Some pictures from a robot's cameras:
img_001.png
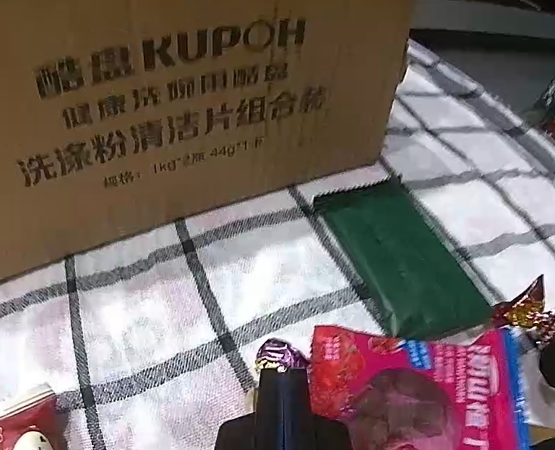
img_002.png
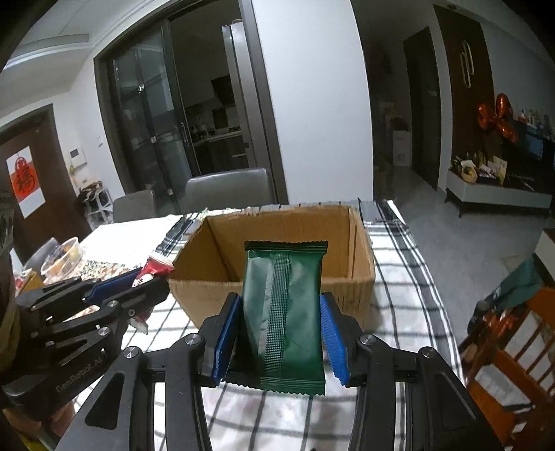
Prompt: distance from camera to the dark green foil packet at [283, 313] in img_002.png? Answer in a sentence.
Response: I'd estimate 10.4 cm.

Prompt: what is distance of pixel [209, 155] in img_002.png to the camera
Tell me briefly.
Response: About 315.1 cm.

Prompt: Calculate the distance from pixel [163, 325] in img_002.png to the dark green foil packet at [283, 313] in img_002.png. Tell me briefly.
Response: Roughly 31.7 cm.

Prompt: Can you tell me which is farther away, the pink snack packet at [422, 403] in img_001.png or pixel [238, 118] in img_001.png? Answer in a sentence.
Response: Pixel [238, 118] in img_001.png is more distant.

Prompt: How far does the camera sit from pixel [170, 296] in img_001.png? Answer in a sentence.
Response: It's about 16.6 cm away.

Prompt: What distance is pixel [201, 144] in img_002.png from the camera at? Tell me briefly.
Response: 302.4 cm.

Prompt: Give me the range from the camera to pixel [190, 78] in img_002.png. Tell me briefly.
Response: Estimated at 263.2 cm.

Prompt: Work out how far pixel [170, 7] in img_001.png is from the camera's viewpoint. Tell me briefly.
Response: Roughly 12.5 cm from the viewpoint.

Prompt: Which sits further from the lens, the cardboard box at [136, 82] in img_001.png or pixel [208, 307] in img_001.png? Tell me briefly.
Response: Farther: pixel [208, 307] in img_001.png

